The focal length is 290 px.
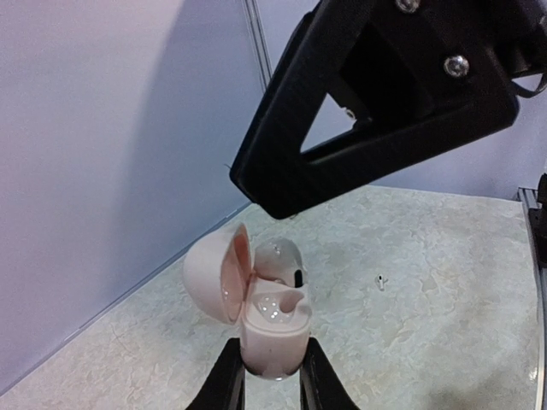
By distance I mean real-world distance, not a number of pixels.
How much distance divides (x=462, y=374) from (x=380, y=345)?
4.75 inches

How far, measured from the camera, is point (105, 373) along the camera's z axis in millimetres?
365

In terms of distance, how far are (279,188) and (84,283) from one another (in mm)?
600

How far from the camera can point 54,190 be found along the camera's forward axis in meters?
0.439

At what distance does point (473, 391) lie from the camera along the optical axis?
23.3cm

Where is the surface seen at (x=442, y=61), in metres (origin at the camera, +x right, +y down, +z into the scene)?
(0.044, -0.036, 0.060)

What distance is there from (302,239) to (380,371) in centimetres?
34.0

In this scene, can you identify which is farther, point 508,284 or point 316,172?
point 508,284

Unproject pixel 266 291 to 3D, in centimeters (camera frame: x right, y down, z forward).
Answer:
(-0.1, 2.8, 8.7)

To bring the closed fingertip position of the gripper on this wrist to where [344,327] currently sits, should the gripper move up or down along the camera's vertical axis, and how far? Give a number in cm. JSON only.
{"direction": "down", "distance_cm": 13.0}

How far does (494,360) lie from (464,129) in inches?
14.70

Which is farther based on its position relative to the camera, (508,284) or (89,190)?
(89,190)

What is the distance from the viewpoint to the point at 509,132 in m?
0.526

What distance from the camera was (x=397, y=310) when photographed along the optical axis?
0.384m

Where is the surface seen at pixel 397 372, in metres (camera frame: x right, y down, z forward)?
(0.158, 0.213, 0.295)

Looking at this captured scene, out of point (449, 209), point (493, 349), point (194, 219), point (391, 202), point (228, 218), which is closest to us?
point (493, 349)

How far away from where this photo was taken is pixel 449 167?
26.15 inches

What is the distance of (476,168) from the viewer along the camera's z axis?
617mm

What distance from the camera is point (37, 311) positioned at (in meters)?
0.413

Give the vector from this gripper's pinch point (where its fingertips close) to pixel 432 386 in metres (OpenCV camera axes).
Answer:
(0.192, 0.169, 0.169)

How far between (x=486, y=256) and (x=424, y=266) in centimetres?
12.6

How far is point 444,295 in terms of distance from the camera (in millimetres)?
378

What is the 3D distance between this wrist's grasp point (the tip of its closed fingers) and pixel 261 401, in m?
0.290

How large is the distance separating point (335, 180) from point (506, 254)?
538 mm

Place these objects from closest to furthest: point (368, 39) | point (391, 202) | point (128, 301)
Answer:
point (368, 39)
point (128, 301)
point (391, 202)

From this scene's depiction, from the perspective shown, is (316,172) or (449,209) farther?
(449,209)

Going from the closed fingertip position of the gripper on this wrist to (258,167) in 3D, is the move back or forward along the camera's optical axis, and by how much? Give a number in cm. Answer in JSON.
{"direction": "back", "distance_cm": 2.3}
